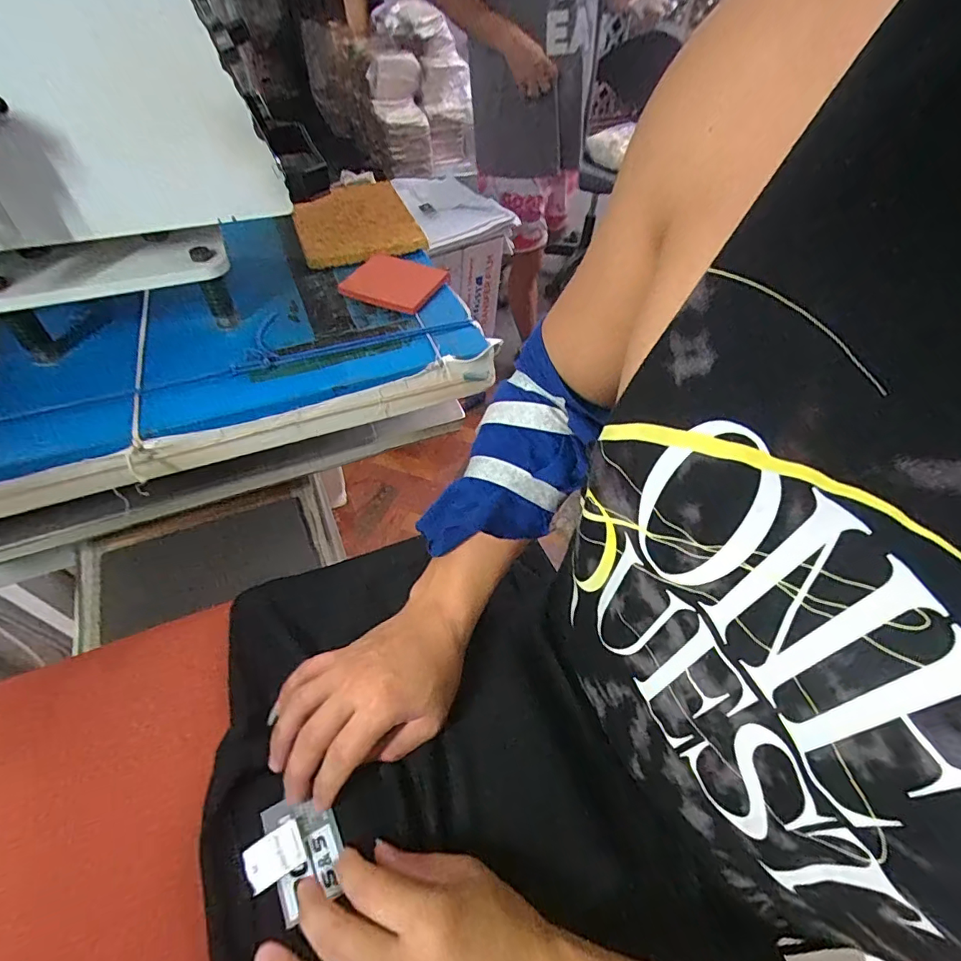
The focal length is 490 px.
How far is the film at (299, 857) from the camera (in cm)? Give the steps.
Edges: (286, 802), (286, 929)
True size ≈ 8.2 cm
Size in pixels = 929 - 802 = 127 px
Distance = focal length · true size / size in pixels = 490 · 8.2 / 127 = 31.6 cm
